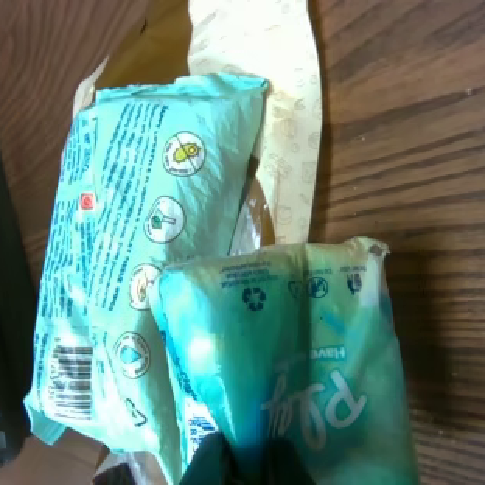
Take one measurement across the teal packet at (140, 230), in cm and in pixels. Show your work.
True size ~ 11.5 cm
Endpoints: (94, 438), (174, 83)
Size in the image = sqrt((174 - 94)**2 + (438 - 83)**2) = 364 px
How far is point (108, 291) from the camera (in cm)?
14.5
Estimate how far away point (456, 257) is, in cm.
12.1
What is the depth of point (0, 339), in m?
0.365
